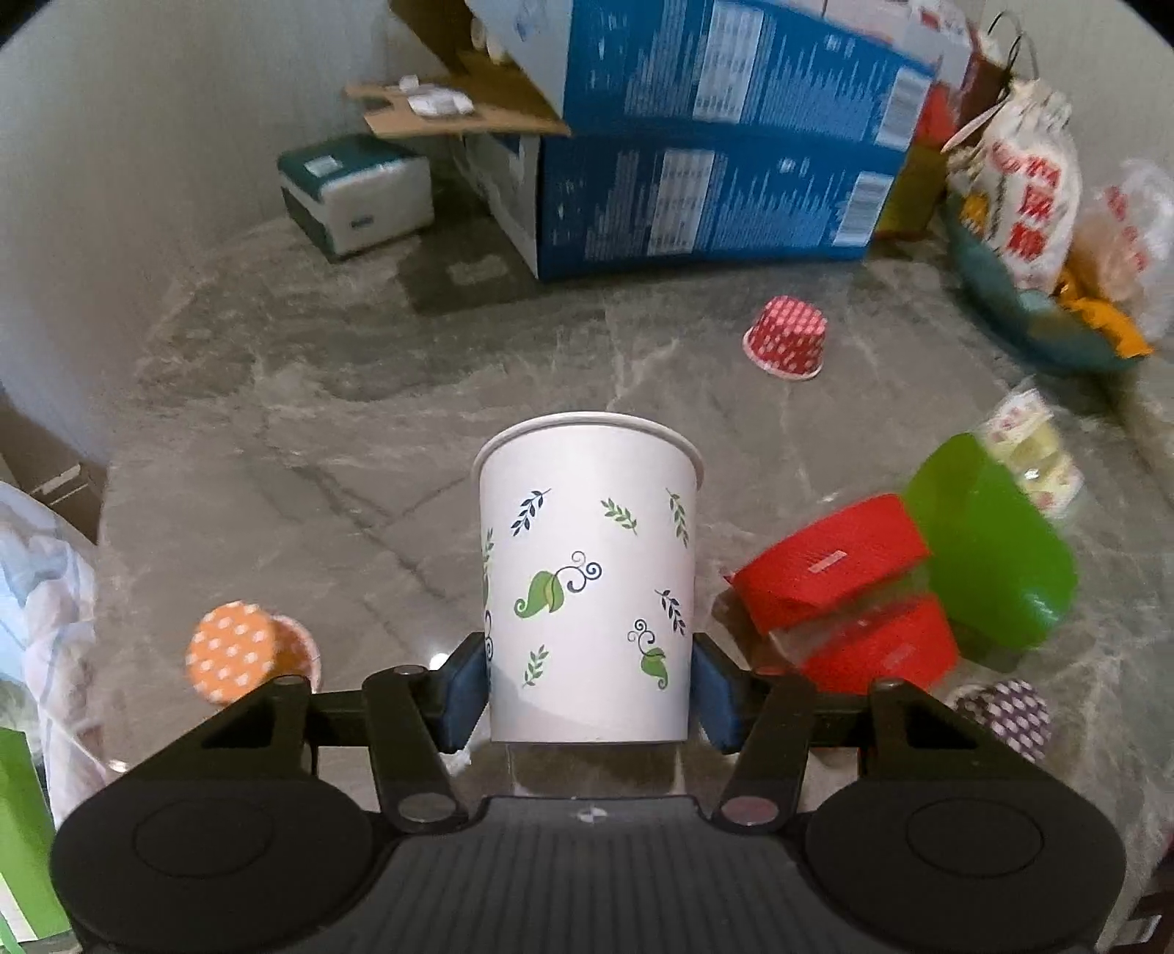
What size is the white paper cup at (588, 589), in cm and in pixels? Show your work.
Real size: about 7.8 cm
Edges: (588, 412), (588, 741)
Size in the image = 741 - 412 = 329 px
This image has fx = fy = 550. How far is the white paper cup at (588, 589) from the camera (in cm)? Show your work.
Distance = focal length * real size / size in the image = 550 * 7.8 / 329 = 13.0 cm
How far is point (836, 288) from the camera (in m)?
0.36
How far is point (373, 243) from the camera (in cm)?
33.8
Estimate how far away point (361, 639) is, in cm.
18.7
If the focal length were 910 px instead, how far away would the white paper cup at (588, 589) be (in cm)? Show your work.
Distance = focal length * real size / size in the image = 910 * 7.8 / 329 = 21.6 cm
